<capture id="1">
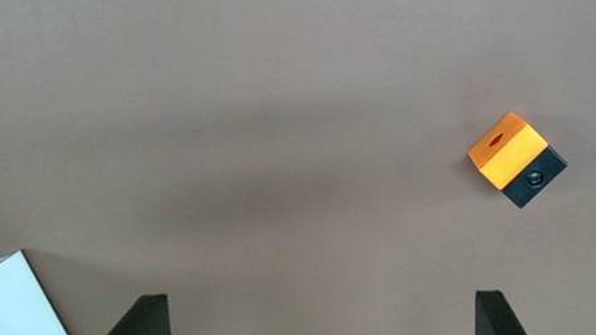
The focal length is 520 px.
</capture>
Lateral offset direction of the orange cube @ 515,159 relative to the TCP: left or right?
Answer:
right
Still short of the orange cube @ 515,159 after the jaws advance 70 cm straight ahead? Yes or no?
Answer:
no
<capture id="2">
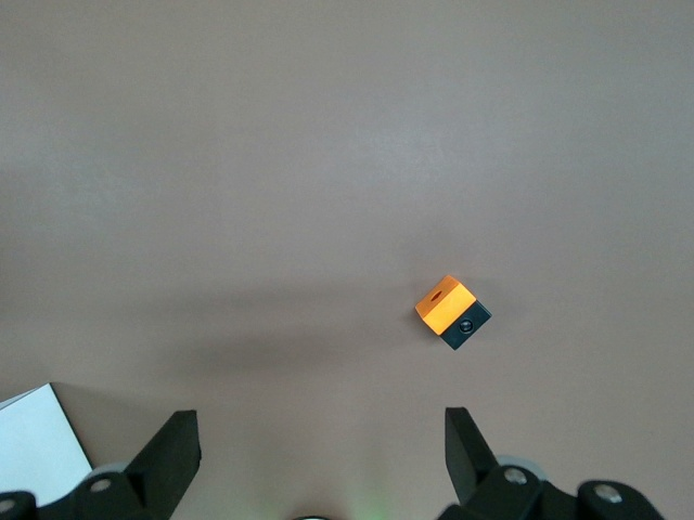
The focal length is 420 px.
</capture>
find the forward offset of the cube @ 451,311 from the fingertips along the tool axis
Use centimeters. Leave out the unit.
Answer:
39.5
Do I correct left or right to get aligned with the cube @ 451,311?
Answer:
right
